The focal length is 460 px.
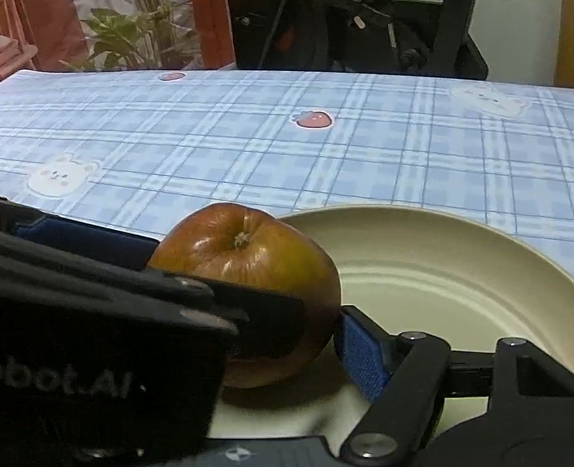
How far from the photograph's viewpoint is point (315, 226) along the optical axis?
0.632 ft

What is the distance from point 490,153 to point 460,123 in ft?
0.131

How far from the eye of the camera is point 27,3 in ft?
2.394

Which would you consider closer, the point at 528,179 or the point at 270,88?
the point at 528,179

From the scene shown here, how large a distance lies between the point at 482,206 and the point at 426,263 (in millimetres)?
67

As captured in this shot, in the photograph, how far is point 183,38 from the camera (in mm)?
1014

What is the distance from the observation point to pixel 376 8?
2.321 ft

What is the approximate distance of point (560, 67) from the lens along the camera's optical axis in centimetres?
42.1

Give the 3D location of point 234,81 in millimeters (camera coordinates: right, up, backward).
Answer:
(-44, 132, -381)

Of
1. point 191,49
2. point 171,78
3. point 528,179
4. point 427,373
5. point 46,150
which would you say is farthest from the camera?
point 191,49

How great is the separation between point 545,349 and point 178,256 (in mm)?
131

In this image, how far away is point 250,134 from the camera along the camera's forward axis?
0.305 metres

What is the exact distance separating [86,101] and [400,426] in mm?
420

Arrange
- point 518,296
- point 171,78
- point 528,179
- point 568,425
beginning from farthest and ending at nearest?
point 171,78 → point 528,179 → point 518,296 → point 568,425

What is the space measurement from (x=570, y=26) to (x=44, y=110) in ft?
1.826

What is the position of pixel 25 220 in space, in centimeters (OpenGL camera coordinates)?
(-8.2, 0.3, -12.8)

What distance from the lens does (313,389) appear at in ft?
0.512

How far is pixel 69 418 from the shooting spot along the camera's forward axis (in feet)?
0.185

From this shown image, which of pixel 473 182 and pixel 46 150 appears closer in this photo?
pixel 473 182

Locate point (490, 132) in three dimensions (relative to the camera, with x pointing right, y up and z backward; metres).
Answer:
(0.135, 0.064, -0.275)

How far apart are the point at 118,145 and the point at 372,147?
0.600 feet

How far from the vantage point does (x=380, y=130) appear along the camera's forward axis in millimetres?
289

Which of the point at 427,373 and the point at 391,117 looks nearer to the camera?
the point at 427,373
